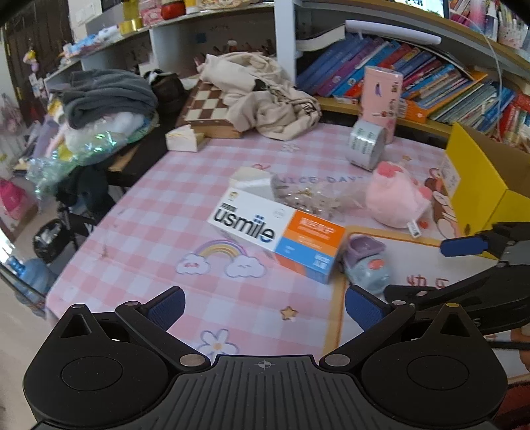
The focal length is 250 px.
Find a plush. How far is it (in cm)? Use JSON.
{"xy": [396, 200], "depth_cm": 26.6}
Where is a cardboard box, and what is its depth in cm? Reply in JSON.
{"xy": [304, 242], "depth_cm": 24.0}
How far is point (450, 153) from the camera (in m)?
0.35
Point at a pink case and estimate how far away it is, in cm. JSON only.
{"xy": [381, 88], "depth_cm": 38.7}
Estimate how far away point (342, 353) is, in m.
0.06
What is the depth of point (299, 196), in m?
0.29
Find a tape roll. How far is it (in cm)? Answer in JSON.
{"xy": [367, 136], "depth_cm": 34.9}
